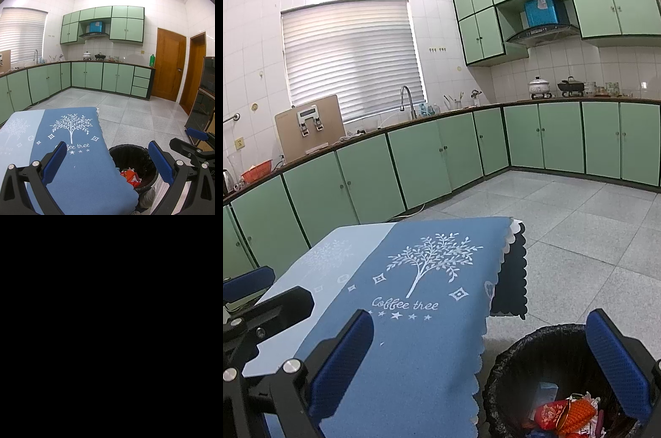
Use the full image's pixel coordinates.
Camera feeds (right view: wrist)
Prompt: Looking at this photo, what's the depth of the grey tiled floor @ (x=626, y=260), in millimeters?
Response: About 1016 mm.

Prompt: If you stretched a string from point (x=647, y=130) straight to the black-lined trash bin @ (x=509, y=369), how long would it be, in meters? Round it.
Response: Roughly 1.99 m in a straight line.

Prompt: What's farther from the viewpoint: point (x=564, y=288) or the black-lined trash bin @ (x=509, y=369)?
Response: Point (x=564, y=288) is farther.

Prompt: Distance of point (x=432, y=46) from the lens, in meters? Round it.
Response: It's 2.48 m away.

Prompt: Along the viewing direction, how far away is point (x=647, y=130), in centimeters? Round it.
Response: Its depth is about 143 cm.

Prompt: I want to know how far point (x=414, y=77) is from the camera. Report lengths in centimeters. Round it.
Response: Close to 248 cm.

